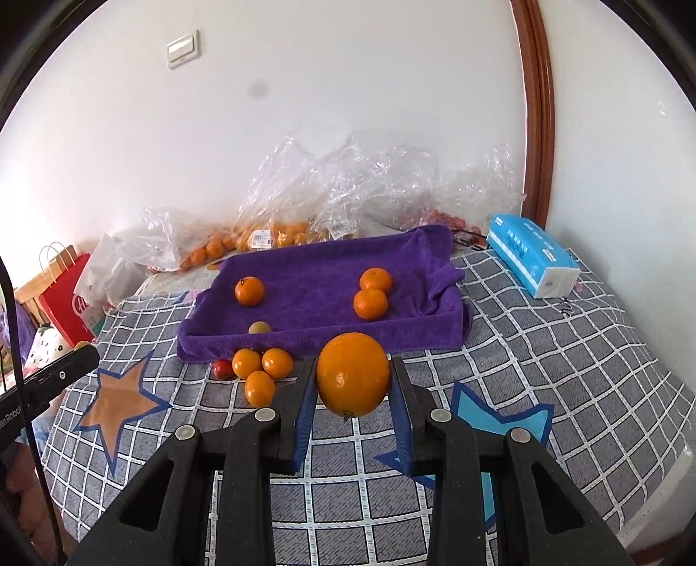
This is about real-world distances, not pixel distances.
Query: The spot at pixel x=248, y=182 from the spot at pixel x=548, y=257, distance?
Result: about 58.4 centimetres
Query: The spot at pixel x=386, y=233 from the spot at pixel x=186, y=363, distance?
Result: about 38.4 centimetres
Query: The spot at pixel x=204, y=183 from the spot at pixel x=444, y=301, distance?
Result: about 56.7 centimetres
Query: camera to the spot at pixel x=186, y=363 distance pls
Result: about 28.6 centimetres
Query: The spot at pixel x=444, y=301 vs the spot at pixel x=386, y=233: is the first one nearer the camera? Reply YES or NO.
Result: YES
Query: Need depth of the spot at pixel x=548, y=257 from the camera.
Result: about 28.9 centimetres
